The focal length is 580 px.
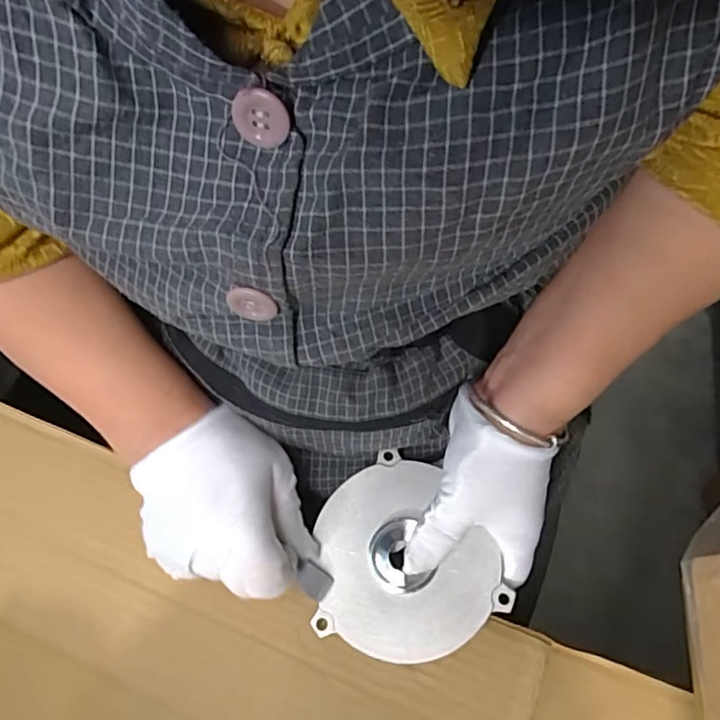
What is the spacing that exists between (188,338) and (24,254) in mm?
94

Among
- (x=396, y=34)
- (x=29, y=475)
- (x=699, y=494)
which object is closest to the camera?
(x=396, y=34)

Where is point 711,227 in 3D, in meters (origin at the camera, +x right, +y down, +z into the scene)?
(0.168, -0.063, 0.275)

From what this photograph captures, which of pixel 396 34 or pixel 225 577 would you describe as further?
pixel 225 577

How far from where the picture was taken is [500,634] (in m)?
0.339

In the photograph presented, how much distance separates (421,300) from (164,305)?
11.1 centimetres

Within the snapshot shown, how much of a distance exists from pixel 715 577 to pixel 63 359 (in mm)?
340

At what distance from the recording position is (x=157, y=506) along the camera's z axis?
0.333 meters

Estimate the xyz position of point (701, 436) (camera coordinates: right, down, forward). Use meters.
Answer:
(0.672, 0.150, 1.135)

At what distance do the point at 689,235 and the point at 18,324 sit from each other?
1.161 ft

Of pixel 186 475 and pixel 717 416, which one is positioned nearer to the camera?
pixel 186 475

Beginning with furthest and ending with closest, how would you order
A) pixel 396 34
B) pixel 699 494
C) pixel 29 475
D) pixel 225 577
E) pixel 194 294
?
1. pixel 699 494
2. pixel 29 475
3. pixel 225 577
4. pixel 194 294
5. pixel 396 34

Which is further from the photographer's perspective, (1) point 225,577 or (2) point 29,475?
(2) point 29,475

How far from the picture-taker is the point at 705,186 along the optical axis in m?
0.270

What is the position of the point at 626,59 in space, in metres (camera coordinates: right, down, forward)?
(0.070, -0.079, 0.152)

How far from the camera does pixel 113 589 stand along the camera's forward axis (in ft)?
1.190

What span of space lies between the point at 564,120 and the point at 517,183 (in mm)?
21

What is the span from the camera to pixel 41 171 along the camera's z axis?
192 millimetres

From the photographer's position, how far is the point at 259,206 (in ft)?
0.637

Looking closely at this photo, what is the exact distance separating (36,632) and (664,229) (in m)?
0.425

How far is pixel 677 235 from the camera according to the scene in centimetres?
28.1

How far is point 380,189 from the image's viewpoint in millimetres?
179

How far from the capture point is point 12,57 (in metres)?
0.179
